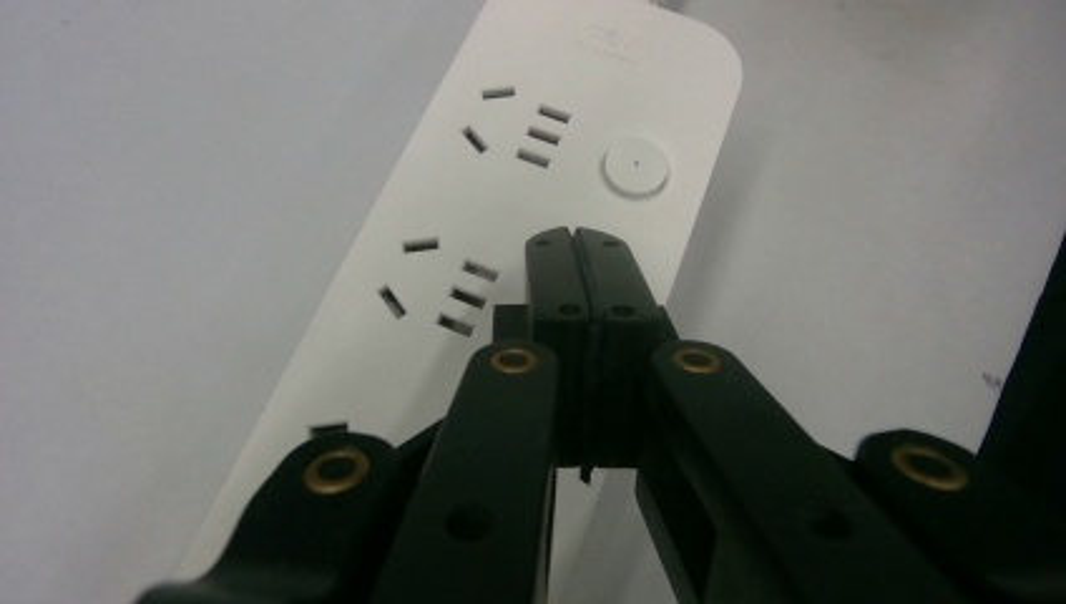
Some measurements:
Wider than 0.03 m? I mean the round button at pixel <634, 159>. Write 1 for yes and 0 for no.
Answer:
0
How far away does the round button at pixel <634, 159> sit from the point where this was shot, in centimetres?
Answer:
12.5 cm or so.
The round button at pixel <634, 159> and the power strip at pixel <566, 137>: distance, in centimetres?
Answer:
Roughly 1.7 cm.
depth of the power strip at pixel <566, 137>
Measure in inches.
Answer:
The camera is 5.0 in from the power strip at pixel <566, 137>.
